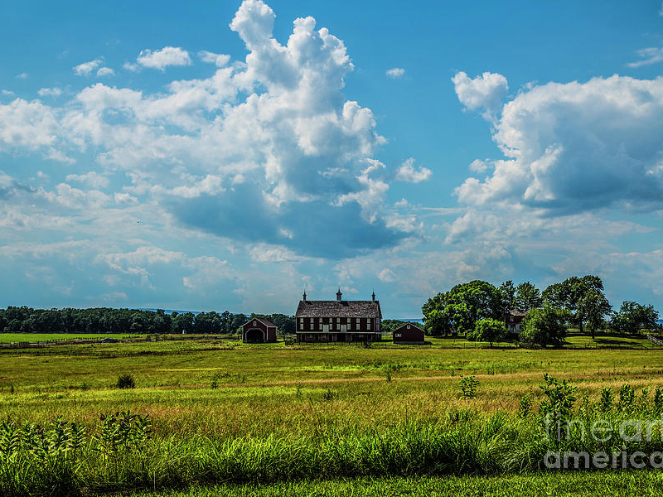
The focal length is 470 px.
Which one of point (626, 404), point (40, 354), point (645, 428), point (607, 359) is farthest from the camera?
point (40, 354)

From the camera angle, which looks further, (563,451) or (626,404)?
(626,404)

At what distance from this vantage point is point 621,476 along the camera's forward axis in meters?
9.40

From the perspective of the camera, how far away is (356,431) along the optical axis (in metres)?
12.3

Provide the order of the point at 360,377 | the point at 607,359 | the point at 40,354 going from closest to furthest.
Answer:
the point at 360,377 → the point at 607,359 → the point at 40,354

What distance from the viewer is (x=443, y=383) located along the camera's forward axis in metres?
29.9

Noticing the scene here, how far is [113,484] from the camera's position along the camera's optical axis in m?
9.22

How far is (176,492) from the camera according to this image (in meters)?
8.93

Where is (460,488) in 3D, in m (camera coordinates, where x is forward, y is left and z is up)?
(8.89, -2.42, -4.53)

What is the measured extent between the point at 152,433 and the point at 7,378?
1336 inches

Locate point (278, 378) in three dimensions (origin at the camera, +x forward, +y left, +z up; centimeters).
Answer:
(3545, 400, -992)

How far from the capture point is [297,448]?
10.2m

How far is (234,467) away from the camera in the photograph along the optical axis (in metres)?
9.66

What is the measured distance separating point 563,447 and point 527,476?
1520 millimetres

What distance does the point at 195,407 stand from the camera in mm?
18770

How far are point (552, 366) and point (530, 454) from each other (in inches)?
1589

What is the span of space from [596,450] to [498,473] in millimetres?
2479

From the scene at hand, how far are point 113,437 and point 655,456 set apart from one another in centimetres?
1213

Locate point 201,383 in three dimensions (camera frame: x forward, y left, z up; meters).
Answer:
(32.30, 8.98, -9.41)

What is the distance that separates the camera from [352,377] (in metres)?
36.6

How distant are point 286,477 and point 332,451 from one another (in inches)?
45.5

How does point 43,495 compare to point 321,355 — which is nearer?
point 43,495
